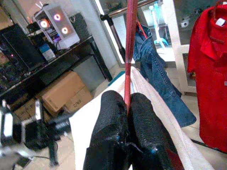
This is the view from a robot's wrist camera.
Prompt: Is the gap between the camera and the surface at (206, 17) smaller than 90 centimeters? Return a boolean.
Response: True

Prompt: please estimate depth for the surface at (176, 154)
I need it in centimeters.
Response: Around 5.9 centimeters

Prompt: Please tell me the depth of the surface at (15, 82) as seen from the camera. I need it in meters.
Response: Around 1.229 meters

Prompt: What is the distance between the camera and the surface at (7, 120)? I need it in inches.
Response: Around 8.0 inches

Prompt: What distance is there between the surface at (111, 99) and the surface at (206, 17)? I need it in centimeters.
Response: Around 50.4 centimeters

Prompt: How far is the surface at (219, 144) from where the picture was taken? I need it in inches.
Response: Around 23.7 inches

